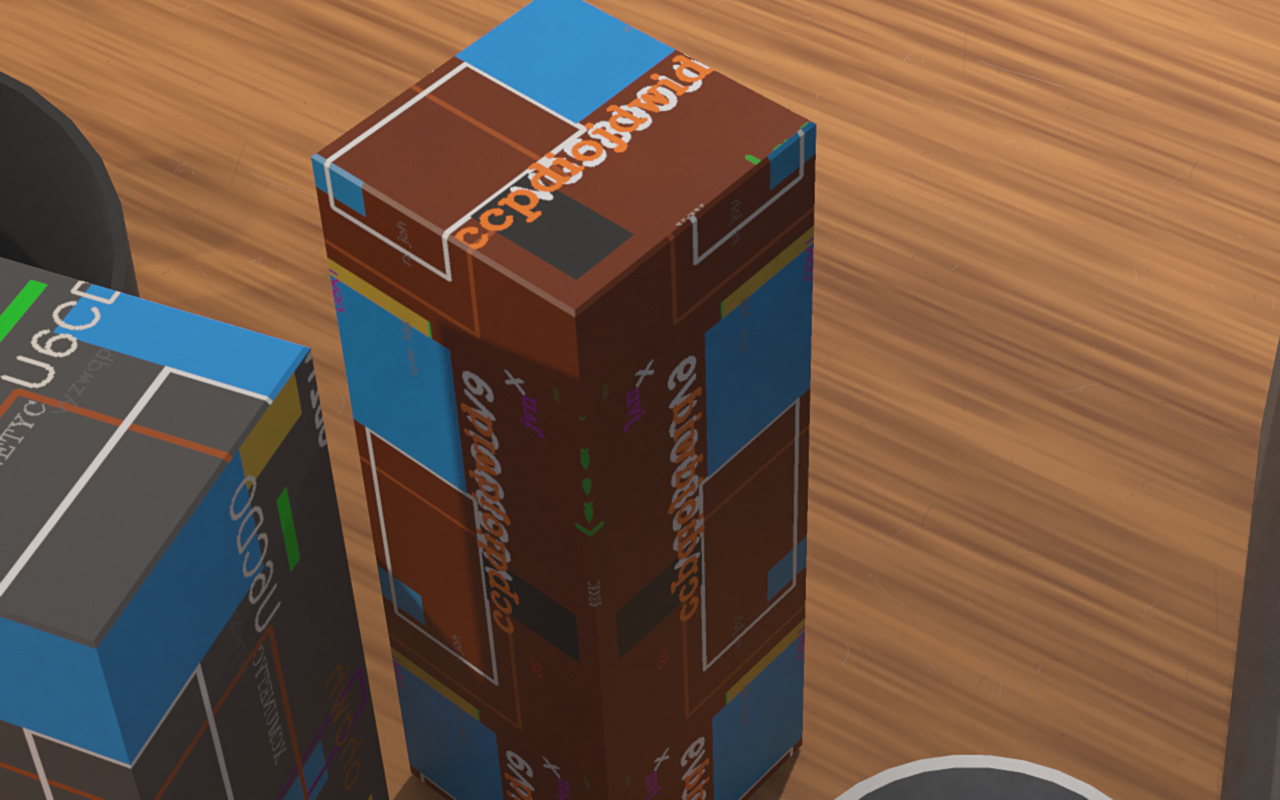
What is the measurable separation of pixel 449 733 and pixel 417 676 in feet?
0.055

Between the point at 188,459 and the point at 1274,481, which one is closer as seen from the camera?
the point at 188,459

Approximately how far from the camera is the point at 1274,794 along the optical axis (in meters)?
0.453

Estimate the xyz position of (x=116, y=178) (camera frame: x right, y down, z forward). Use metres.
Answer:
(-0.159, -0.067, 0.791)

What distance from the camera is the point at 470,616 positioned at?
0.560 meters

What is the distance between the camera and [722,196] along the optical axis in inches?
18.88

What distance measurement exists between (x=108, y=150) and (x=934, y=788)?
0.386 m

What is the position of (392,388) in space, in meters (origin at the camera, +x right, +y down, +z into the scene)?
(-0.050, -0.002, 0.523)

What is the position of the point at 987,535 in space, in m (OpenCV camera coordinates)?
(0.091, 0.035, 0.682)

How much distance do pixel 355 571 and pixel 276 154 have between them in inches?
6.72

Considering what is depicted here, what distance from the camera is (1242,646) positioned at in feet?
2.063

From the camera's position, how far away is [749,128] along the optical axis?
1.613 feet

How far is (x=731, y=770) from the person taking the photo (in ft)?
2.001

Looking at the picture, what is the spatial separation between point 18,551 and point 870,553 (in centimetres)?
30.5

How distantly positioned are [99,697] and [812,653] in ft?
0.898

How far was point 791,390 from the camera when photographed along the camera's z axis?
0.539m

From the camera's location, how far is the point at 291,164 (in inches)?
31.20

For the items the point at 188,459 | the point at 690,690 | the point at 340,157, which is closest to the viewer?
the point at 188,459

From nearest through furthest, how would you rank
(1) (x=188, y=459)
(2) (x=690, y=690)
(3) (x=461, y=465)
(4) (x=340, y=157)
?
(1) (x=188, y=459), (4) (x=340, y=157), (3) (x=461, y=465), (2) (x=690, y=690)

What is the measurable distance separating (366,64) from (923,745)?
31.0cm

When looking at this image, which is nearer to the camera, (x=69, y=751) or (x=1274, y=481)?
(x=69, y=751)

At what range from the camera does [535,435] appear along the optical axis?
1.620 ft

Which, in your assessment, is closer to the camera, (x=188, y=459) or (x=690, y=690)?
(x=188, y=459)
